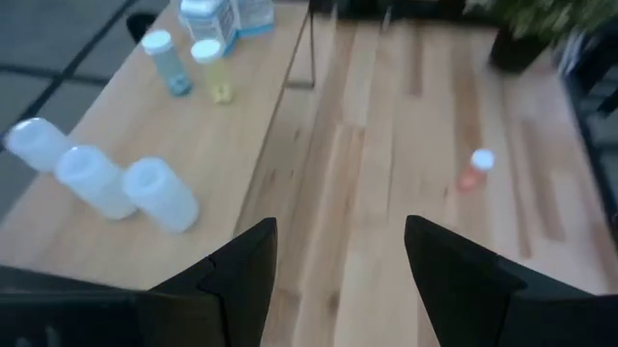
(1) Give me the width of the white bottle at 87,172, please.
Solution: about 3.5 cm
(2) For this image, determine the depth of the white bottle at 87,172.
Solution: about 21.1 cm
